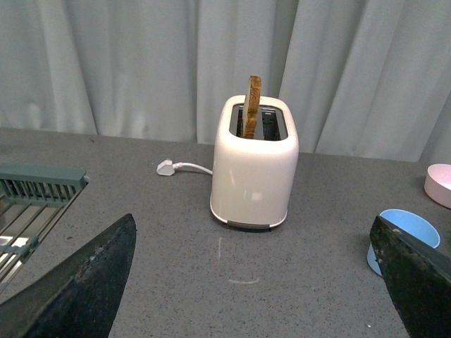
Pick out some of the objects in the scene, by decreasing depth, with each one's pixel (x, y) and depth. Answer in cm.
green dish rack: [33, 198]; 60.4 cm
white toaster: [252, 182]; 42.1 cm
light blue cup: [411, 223]; 41.7 cm
bread slice: [252, 98]; 39.2 cm

